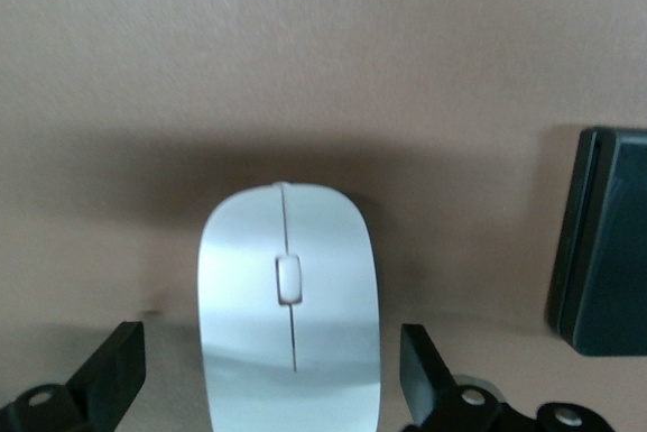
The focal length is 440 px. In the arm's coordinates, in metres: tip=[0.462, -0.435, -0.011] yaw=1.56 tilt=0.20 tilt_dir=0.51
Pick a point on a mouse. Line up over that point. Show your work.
Mouse: pixel (287, 310)
Where the gripper would land: (273, 334)
Error right in the image ≈ 0.004 m
Error up in the image ≈ 0.025 m
Image right, in the arm's axes = (cos(yaw), sin(yaw)) = (cos(1.56), sin(1.56)) = (0.011, 1.000)
Image up, in the arm's axes = (-sin(yaw), cos(yaw)) = (-1.000, 0.011)
Move = error right × image right + error up × image up = 0.004 × (0.011, 1.000) + 0.025 × (-1.000, 0.011) = (-0.025, 0.004) m
New position = tip + move = (0.462, -0.435) + (-0.025, 0.004) = (0.437, -0.431) m
Length of the move = √((-0.025)² + 0.004²) = 0.025 m
Already lined up (within 0.02 m)? 0.025 ≥ 0.02, so no
